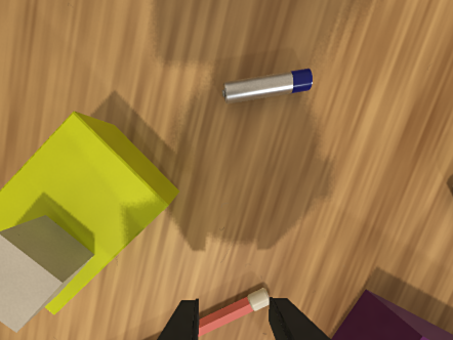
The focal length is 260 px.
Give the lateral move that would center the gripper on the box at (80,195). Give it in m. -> 0.061 metres left
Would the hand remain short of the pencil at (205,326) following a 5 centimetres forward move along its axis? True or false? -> False
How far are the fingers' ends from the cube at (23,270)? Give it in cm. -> Around 7.9 centimetres
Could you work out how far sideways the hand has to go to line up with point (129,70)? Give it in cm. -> 5.1 centimetres left
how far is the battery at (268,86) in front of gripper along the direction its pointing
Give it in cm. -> Around 3.6 centimetres
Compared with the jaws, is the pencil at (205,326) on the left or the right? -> Left
